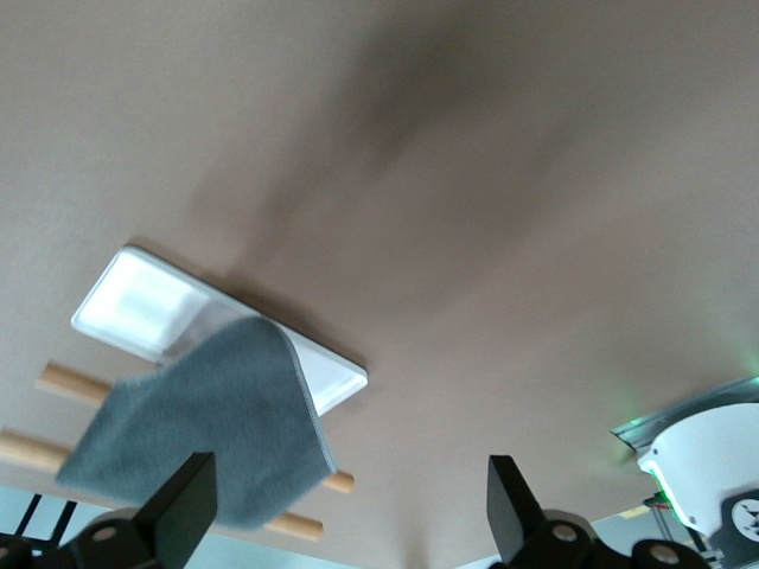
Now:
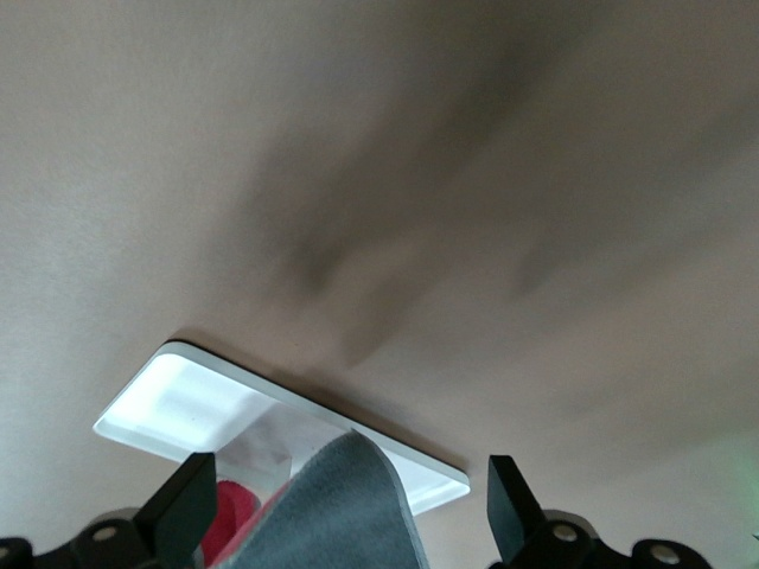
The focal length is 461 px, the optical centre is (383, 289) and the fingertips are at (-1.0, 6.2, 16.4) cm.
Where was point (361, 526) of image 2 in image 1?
[264, 378]
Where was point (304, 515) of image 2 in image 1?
[219, 362]
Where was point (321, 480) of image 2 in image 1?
[233, 341]
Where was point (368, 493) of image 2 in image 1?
[270, 355]
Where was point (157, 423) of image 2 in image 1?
[120, 322]
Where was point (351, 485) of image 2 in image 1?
[257, 347]
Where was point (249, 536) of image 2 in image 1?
[178, 370]
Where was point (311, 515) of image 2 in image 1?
[225, 363]
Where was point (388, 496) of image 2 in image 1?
[285, 359]
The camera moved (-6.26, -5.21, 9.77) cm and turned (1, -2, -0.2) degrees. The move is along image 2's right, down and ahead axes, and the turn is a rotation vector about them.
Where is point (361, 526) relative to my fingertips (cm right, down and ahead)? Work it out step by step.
In image 1: (264, 378)
Lens distortion: small
Without the rotation = (264, 378) rotated by (-1, 2, 0.2) degrees = (280, 385)
Parallax in y = 385 - 526 = -141 px
Pixels from centre = 385 - 289 = 96 px
Depth = (focal length · move down - pixels from centre · move ahead) / parallax = (461 · (-5.21) - 96 · 9.77) / (-141) = (-2401.81 - 937.92) / (-141) = -3339.73 / (-141) = 23.7 cm
Right of the camera = (x - centre x) · depth / focal length = (361 - 383) · 23.7 / 461 = -1.1 cm
Down from the camera = (y - centre y) · depth / focal length = (526 - 289) · 23.7 / 461 = 12.2 cm
From the fingertips = (right, down, depth) - fingertips = (-1.1, 12.2, 23.7) - (-1.0, 6.2, 16.4) = (-0.1, 6.0, 7.3) cm
Between the fingers? no
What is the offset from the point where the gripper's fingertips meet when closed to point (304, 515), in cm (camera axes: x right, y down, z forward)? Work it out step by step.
In image 1: (219, 362)
Lens distortion: small
Without the rotation = (219, 362) rotated by (-1, 2, 0.2) degrees = (236, 369)
Parallax in y = 369 - 515 = -146 px
Pixels from centre = 369 - 289 = 80 px
Depth = (focal length · move down - pixels from centre · move ahead) / parallax = (461 · (-5.21) - 80 · 9.77) / (-146) = (-2401.81 - 781.6) / (-146) = -3183.41 / (-146) = 21.8 cm
Right of the camera = (x - centre x) · depth / focal length = (304 - 383) · 21.8 / 461 = -3.7 cm
Down from the camera = (y - centre y) · depth / focal length = (515 - 289) · 21.8 / 461 = 10.7 cm
From the fingertips = (right, down, depth) - fingertips = (-3.7, 10.7, 21.8) - (-1.0, 6.2, 16.4) = (-2.7, 4.5, 5.4) cm
Between the fingers? no
